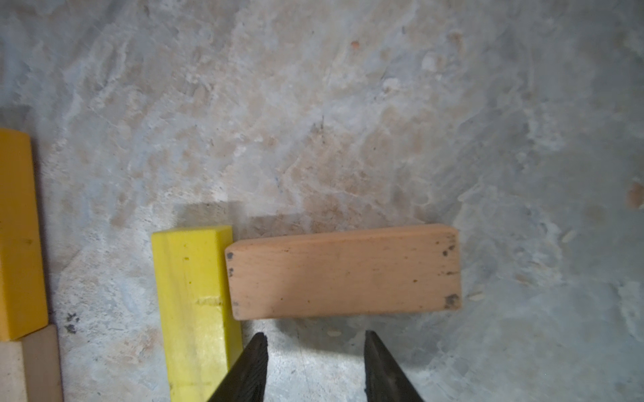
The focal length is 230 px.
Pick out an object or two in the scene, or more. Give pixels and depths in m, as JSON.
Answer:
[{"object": "yellow block", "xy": [195, 305], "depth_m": 0.096}, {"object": "tan block", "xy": [344, 273], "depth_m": 0.088}]

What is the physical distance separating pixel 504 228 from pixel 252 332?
0.121 m

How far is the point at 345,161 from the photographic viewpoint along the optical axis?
0.325 feet

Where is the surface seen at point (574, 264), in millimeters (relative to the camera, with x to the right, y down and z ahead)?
(108, 19, 93)

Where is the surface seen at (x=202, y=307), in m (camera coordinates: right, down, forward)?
(-0.047, 0.037, 0.096)

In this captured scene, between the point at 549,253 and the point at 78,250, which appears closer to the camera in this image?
the point at 549,253

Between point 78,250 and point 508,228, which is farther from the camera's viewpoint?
point 78,250

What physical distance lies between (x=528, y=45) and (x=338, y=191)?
0.298ft

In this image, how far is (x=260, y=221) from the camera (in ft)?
0.346

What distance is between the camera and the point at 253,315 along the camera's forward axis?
94 millimetres

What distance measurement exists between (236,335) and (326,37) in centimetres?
13.0

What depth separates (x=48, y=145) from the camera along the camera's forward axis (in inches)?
4.48

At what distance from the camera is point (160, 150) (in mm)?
108

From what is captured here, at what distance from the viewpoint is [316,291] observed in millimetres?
90

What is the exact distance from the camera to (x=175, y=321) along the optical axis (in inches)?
3.83

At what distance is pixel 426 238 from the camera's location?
0.276 ft

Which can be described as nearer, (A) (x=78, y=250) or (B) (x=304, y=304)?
(B) (x=304, y=304)

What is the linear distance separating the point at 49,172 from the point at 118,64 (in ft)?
0.209
